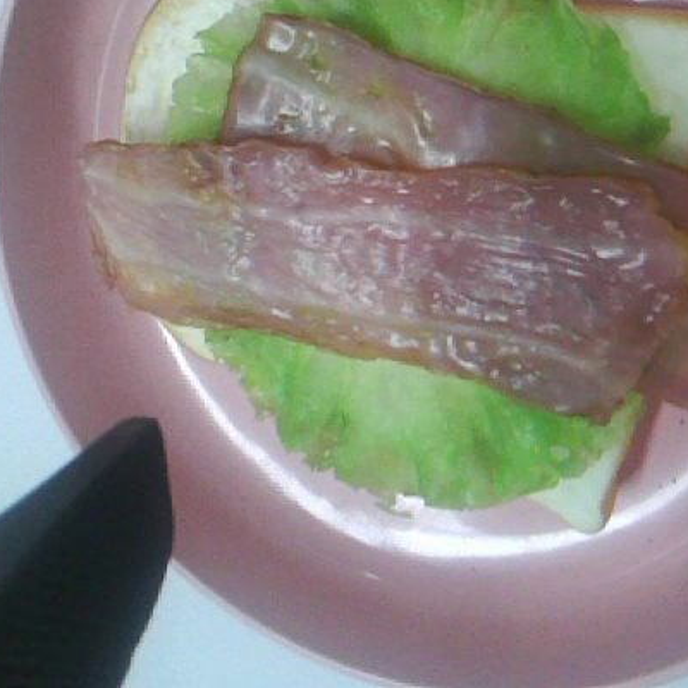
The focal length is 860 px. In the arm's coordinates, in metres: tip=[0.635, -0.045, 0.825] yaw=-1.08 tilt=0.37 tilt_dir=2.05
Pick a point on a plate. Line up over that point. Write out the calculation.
Plate: at (501, 597)
Spot straight below the gripper: (509, 322)
Gap right in the picture ≈ -0.003 m
Gap up in the picture ≈ -0.084 m
Picture right, in the arm's axes = (cos(yaw), sin(yaw)) = (cos(-1.08), sin(-1.08)) = (0.471, -0.882)
Picture up, in the arm's axes = (-sin(yaw), cos(yaw)) = (0.882, 0.471)
Move = gap right × picture right + gap up × picture up = -0.003 × (0.471, -0.882) + (-0.084) × (0.882, 0.471) = (-0.076, -0.037) m
Target = tip + move = (0.635, -0.045) + (-0.076, -0.037) = (0.559, -0.082) m
Length of the move = √((-0.076)² + (-0.037)²) = 0.085 m
Lined up before moving (within 0.02 m)? 0.085 ≥ 0.02, so no
